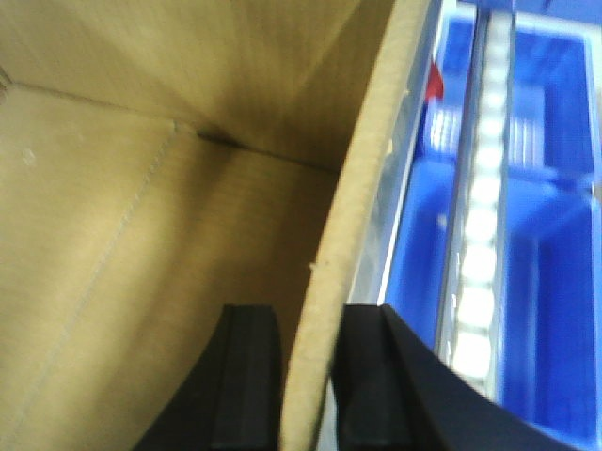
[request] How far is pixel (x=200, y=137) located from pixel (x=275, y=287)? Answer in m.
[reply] 0.129 m
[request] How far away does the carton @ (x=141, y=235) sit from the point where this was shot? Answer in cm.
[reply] 31.2 cm
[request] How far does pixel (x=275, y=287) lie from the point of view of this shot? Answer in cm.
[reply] 29.5 cm
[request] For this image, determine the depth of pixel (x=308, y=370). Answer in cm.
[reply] 10.0 cm
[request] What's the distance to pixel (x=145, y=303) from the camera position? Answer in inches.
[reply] 11.5 in
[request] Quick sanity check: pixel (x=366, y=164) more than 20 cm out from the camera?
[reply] no
